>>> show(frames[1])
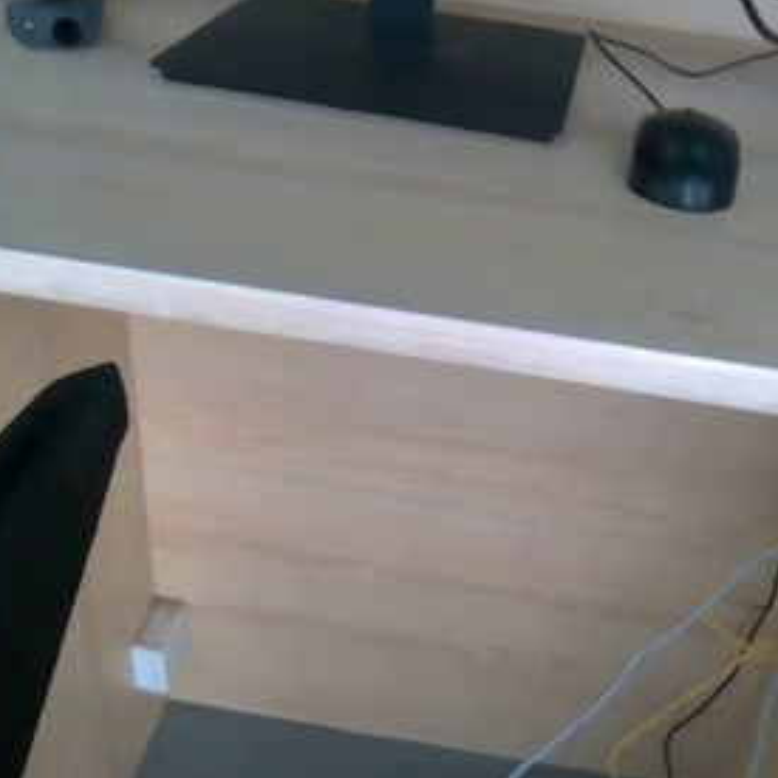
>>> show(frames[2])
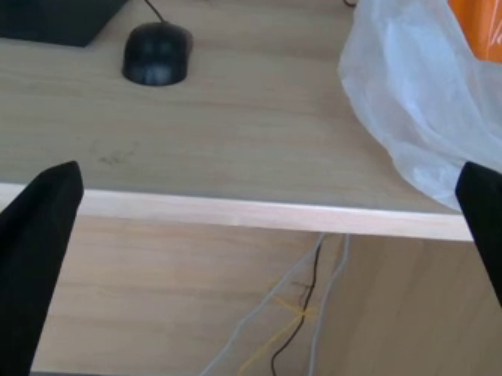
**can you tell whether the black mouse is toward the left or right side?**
Left

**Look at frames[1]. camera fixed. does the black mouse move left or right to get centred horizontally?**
Left

